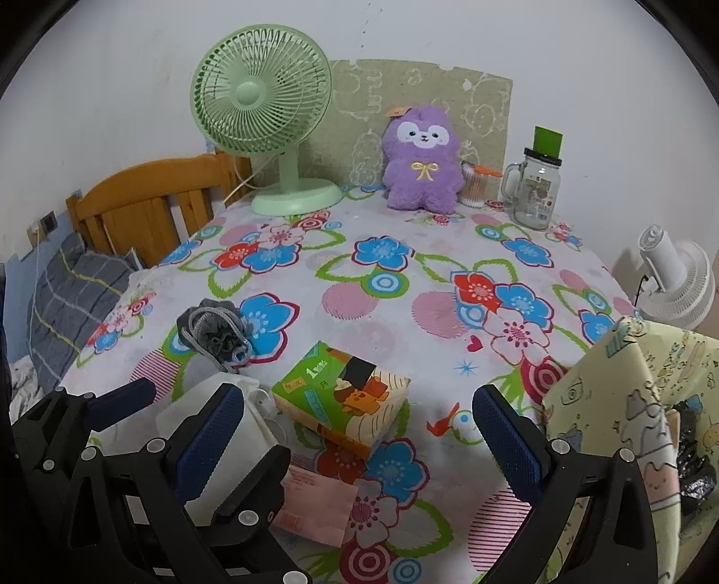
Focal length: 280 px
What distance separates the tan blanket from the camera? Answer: Not in this picture.
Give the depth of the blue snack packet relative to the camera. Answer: Not in view.
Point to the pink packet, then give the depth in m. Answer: (315, 503), 0.119 meters
